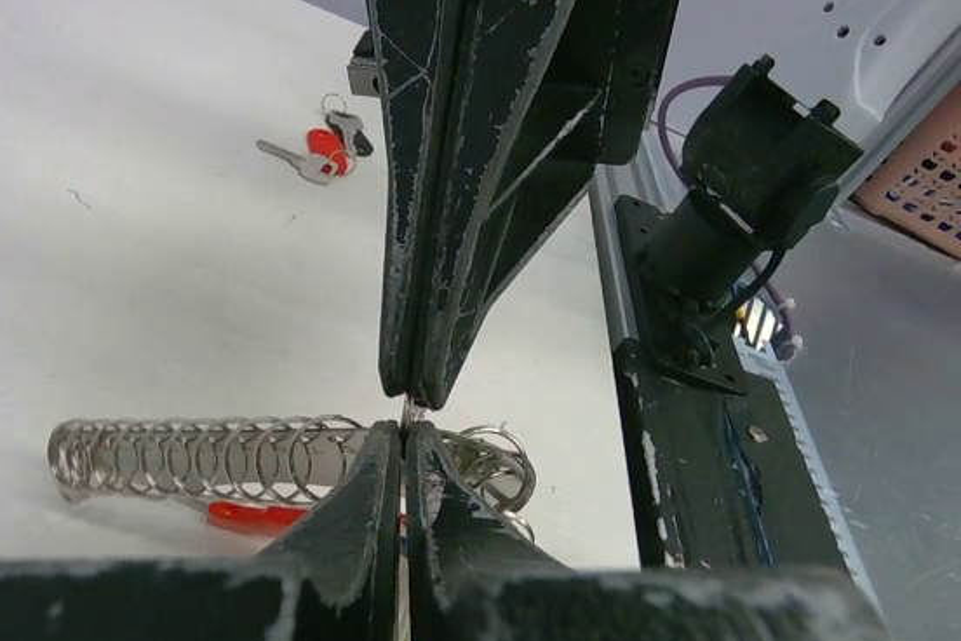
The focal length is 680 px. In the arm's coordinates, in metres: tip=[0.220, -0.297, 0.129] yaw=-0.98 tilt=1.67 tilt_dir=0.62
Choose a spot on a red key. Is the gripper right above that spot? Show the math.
Red key: pixel (324, 143)
Where the gripper would land: (404, 431)
Offset right in the image ≈ -0.021 m
Offset up in the image ≈ 0.321 m
Image right, in the arm's axes = (cos(yaw), sin(yaw)) = (cos(-0.98), sin(-0.98)) = (0.557, -0.830)
Image up, in the arm's axes = (-sin(yaw), cos(yaw)) = (0.830, 0.557)
Move = offset right × image right + offset up × image up = -0.021 × (0.557, -0.830) + 0.321 × (0.830, 0.557) = (0.255, 0.196) m
New position = tip + move = (0.220, -0.297) + (0.255, 0.196) = (0.475, -0.101) m
Length of the move = √(0.255² + 0.196²) = 0.322 m
Lined up (within 0.02 m)? 0.322 ≥ 0.02, so no
